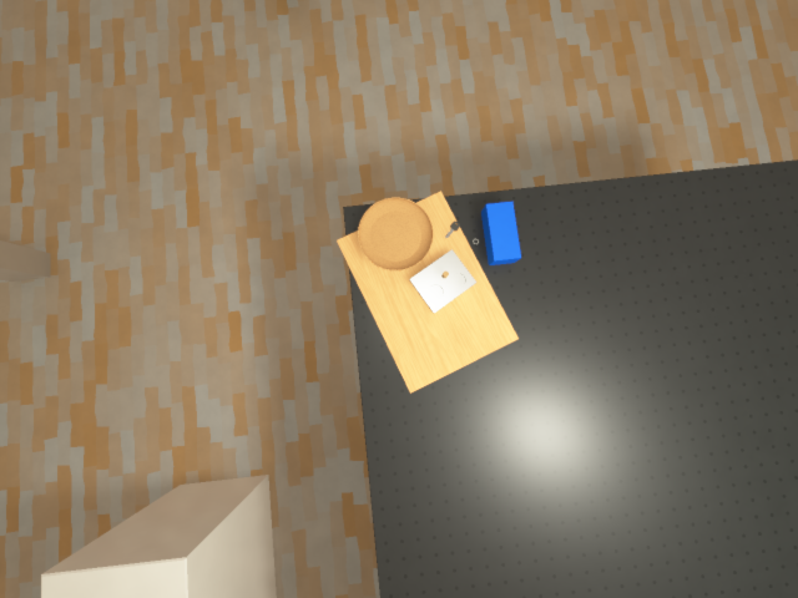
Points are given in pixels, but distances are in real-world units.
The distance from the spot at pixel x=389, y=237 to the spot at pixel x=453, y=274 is 6.7 in.
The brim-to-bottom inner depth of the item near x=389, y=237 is 0.8 in.
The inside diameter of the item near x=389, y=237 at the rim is 6.5 in.
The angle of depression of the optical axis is 83°.
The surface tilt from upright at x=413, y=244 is 88°.
